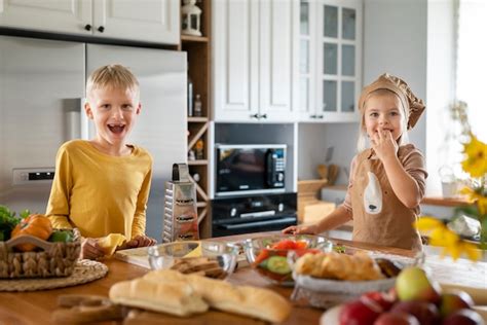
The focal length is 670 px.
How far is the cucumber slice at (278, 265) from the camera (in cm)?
135.9
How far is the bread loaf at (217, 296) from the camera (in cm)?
104.5
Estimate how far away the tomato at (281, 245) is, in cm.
145.6
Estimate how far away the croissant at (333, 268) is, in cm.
112.2
